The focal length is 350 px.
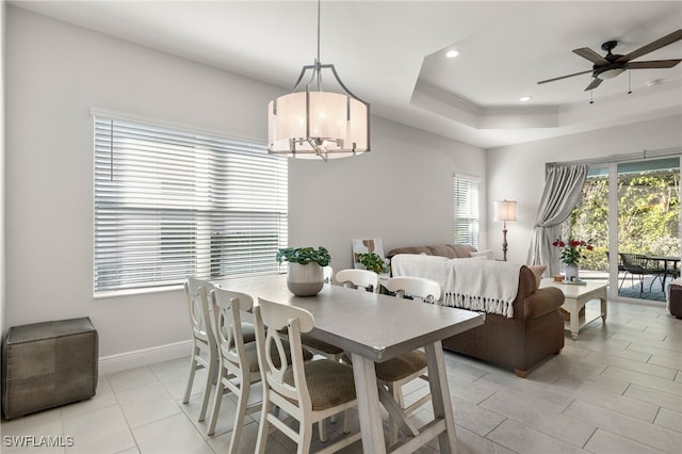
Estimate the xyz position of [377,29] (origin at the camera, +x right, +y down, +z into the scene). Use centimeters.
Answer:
(30, -160, 281)

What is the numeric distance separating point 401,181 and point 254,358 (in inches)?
159

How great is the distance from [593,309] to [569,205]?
6.31 ft

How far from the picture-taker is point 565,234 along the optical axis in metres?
6.15

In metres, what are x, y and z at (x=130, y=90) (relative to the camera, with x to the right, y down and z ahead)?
(-1.80, -1.17, 2.97)

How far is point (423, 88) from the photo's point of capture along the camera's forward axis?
15.1 feet

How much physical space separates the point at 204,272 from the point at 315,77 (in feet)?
7.74

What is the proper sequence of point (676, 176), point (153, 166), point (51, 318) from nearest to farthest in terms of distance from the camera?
point (51, 318), point (153, 166), point (676, 176)

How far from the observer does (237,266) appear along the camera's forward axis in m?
3.64

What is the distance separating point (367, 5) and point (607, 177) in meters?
5.31

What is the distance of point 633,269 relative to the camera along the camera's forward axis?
544 cm

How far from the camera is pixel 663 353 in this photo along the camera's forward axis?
3297 mm

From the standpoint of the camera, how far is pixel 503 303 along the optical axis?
2.79 meters

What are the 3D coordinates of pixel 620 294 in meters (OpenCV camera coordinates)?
(4.51, 1.09, 5.60)

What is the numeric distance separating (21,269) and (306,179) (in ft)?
8.75

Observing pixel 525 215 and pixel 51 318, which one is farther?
pixel 525 215

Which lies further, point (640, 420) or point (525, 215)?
point (525, 215)

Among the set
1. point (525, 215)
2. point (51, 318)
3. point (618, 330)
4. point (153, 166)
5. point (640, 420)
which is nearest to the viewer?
point (640, 420)

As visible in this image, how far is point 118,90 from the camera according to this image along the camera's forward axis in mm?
2922

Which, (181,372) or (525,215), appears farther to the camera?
(525,215)

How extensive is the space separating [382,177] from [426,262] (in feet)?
7.02

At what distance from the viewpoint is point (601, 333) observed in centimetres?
391

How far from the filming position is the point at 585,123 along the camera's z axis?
5.33 meters
